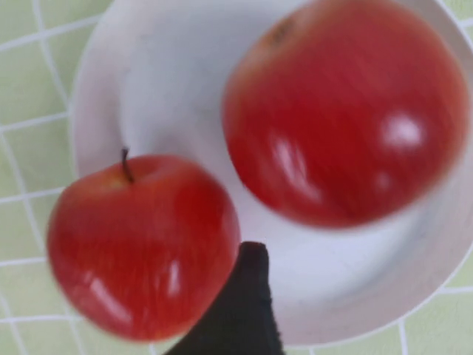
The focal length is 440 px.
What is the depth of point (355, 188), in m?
0.143
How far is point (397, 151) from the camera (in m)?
0.137
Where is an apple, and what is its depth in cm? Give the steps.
Position in the image: (345, 106)
Opposite edges: (241, 179), (446, 48)
Size in pixels = √((446 − 241)² + (179 − 48)²) = 243 px
Actual size ≈ 8.1 cm
Distance from the camera = focal length × actual size / size in pixels = 440 × 8.1 / 243 = 14.7 cm
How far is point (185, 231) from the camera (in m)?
0.165
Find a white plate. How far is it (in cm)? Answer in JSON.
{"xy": [160, 58], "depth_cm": 21.5}
